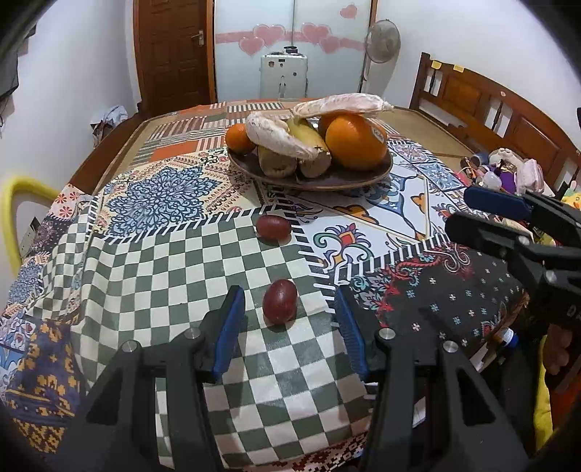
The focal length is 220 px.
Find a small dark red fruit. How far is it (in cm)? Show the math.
Position in the image: (279, 302)
Edge pixels: (278, 324), (281, 279)
Size in the image = √((281 − 278)² + (324 − 279)²) = 45 px
True size ≈ 2.7 cm
Depth = focal length × true size / size in the image = 220 × 2.7 / 45 = 13.2 cm
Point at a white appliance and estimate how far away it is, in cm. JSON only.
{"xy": [283, 71], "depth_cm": 135.6}
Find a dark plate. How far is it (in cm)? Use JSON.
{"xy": [337, 177], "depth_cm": 22.1}
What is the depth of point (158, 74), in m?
1.689
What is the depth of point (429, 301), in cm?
13.4
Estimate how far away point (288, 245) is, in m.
0.170
